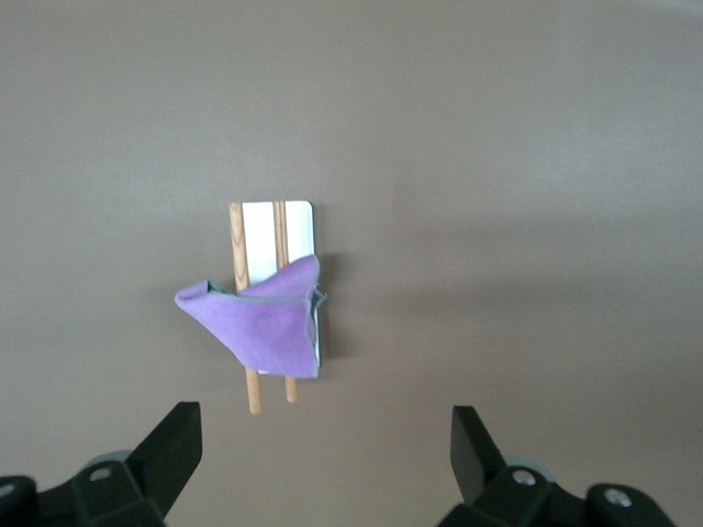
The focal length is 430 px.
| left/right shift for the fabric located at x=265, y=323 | left by 8.9cm |
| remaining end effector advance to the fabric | 30.3cm |
